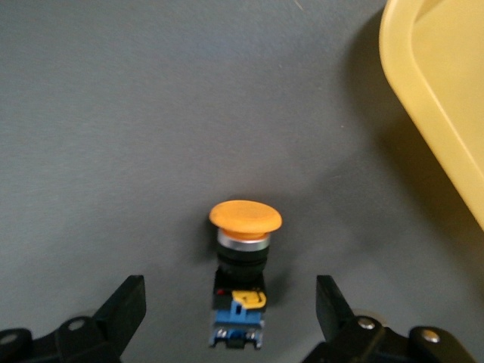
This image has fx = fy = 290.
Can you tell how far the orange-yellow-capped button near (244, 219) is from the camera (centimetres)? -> Roughly 15.2 cm.
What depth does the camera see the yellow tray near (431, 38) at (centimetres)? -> Roughly 15.8 cm.
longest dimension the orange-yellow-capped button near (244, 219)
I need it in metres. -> Roughly 0.039 m.
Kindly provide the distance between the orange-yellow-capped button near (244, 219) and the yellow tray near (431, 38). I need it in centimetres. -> Roughly 14.1 cm.
